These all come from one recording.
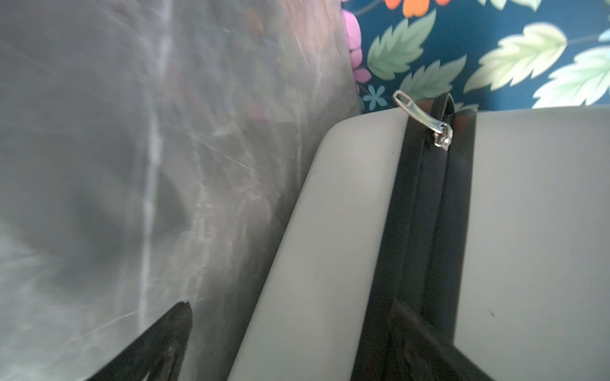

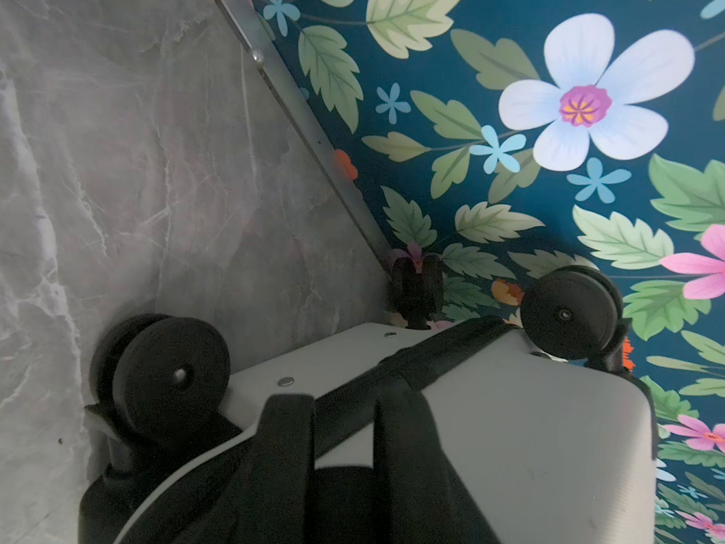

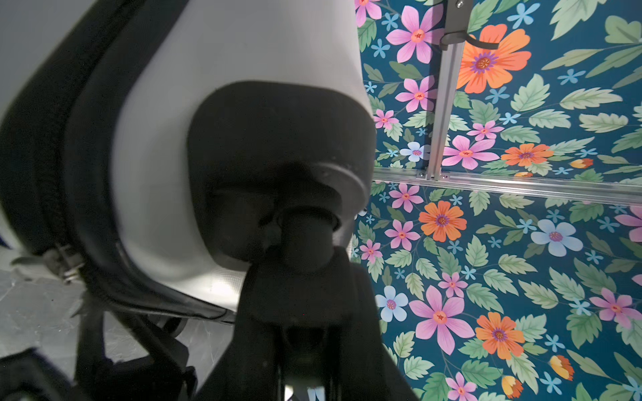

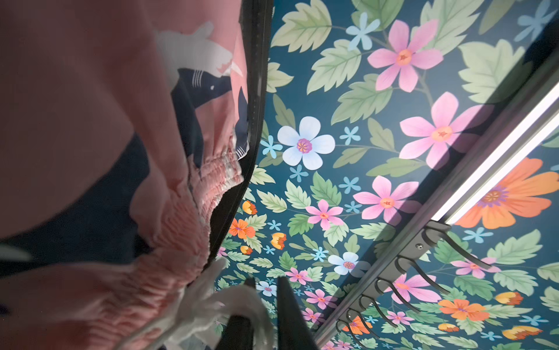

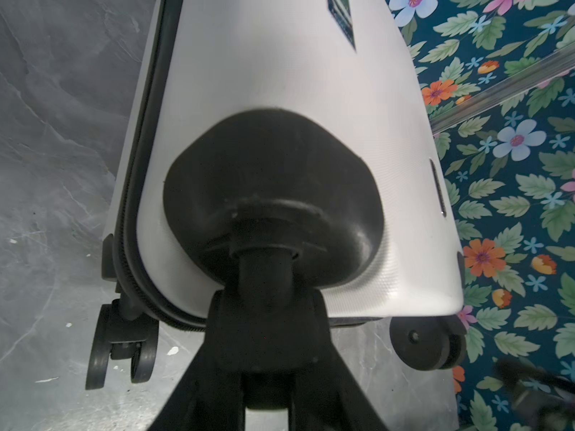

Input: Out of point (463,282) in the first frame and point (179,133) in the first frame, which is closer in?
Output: Point (463,282) in the first frame
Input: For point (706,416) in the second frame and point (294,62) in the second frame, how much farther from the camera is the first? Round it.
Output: About 8 cm
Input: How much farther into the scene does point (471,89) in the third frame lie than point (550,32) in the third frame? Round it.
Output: About 10 cm
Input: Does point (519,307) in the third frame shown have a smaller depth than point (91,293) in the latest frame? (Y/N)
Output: N
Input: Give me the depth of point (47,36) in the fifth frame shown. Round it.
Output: About 30 cm
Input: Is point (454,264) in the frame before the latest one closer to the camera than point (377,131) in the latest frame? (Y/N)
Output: N
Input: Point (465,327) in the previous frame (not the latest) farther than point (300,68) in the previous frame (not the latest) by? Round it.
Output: About 20 cm
